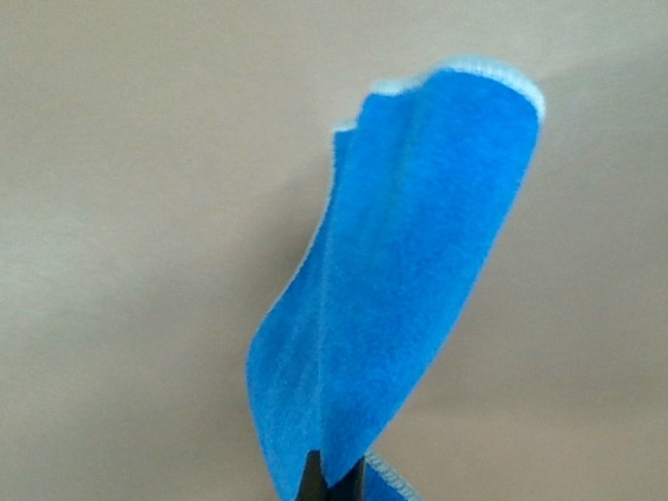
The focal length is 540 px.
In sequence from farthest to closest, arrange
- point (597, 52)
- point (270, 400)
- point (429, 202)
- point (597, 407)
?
point (597, 407) → point (597, 52) → point (270, 400) → point (429, 202)

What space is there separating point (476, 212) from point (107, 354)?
333 mm

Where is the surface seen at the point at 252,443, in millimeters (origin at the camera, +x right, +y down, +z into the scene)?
(-60, 143, 397)

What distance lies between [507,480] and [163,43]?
1.282ft

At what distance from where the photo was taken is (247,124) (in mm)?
368

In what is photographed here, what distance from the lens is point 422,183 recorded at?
149 millimetres

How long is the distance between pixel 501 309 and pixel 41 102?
1.125 feet

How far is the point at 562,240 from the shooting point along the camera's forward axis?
14.17 inches

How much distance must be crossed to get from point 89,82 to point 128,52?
0.034 meters

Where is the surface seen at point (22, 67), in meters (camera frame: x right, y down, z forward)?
(-0.205, -0.120, 0.376)

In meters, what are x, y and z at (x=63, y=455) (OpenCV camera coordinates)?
(-0.205, 0.156, 0.412)

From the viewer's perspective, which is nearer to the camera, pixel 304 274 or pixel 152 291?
pixel 304 274

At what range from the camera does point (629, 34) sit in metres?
0.339

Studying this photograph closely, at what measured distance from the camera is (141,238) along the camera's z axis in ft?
1.260

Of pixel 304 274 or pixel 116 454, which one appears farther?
pixel 116 454

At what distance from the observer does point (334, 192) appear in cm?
16.1

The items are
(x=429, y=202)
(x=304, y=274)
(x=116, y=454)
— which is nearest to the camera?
(x=429, y=202)

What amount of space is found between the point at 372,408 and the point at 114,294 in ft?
0.991

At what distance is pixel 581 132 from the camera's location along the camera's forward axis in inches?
13.77

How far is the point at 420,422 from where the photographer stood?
1.264 ft

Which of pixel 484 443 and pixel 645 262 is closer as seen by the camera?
pixel 645 262

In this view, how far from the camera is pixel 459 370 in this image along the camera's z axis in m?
0.378

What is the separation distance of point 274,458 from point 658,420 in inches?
12.84
